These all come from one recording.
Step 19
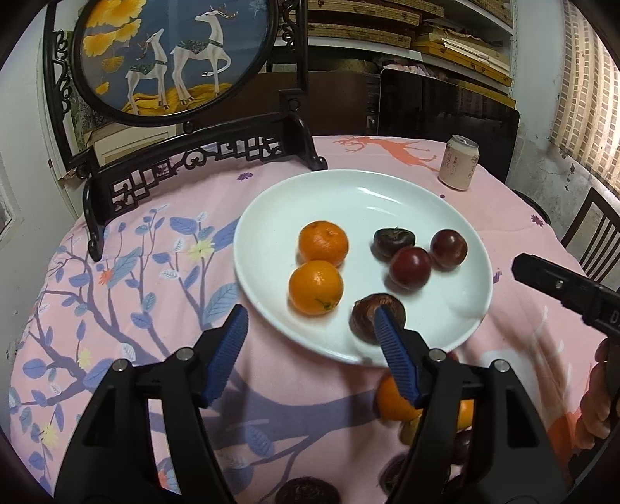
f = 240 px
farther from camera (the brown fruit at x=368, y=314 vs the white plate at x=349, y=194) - The white plate.
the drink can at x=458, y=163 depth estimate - 330 mm.
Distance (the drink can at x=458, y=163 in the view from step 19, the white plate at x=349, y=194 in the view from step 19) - 217 mm.
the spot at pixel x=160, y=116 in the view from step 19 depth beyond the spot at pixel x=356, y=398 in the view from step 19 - 103 mm.
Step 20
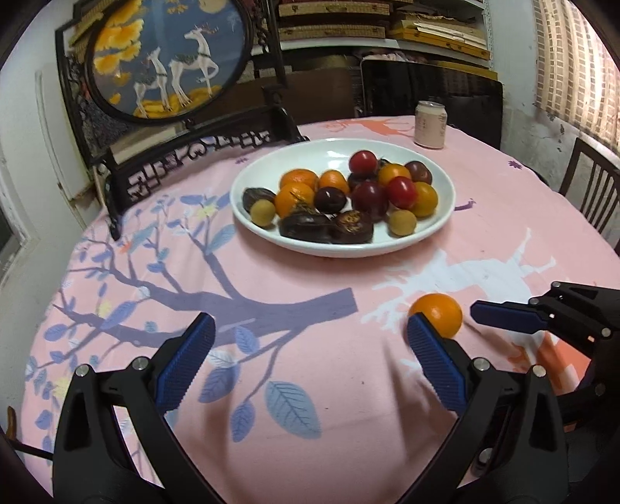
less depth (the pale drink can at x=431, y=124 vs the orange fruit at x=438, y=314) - The orange fruit.
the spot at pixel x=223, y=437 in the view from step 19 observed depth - 112 mm.
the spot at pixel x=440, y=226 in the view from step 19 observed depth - 258 mm.
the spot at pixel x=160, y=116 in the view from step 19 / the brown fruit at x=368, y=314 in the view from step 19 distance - 342 mm.
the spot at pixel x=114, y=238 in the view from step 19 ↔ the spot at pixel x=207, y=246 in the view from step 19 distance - 168 mm.
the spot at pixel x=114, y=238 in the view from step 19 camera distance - 254 mm.
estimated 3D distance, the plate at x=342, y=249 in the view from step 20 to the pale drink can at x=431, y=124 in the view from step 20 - 364 mm.
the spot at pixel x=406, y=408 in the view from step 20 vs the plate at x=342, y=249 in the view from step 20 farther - The plate at x=342, y=249 in the view from step 20.
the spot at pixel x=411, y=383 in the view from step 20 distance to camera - 121 mm.
